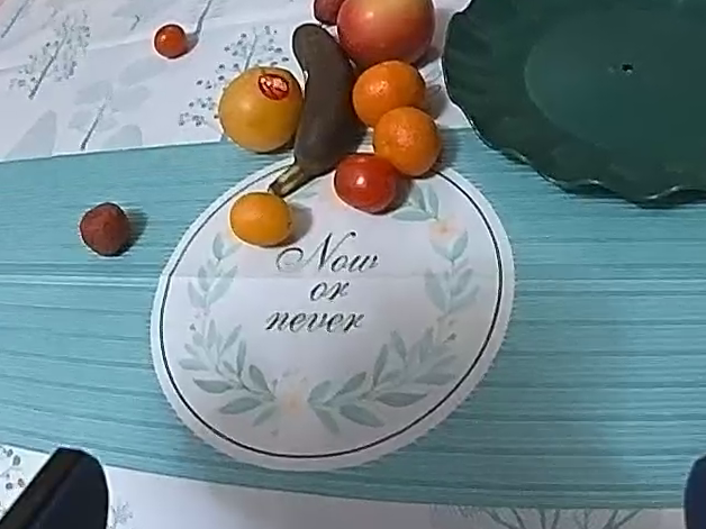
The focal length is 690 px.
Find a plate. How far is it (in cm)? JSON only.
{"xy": [640, 76], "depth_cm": 41.2}
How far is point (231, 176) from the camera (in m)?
0.438
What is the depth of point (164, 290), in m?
0.393
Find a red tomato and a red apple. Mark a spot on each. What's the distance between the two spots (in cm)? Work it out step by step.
Red tomato: at (365, 183), depth ~ 38.0 cm
Red apple: at (383, 20), depth ~ 42.5 cm
Difference across the image ~ 11.2 cm
Depth difference = 42.5 - 38.0 = 4.5 cm
Distance = sqrt(difference across the image**2 + depth difference**2) = sqrt(11.2**2 + 4.5**2) = 12.1 cm
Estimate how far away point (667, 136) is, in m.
0.381
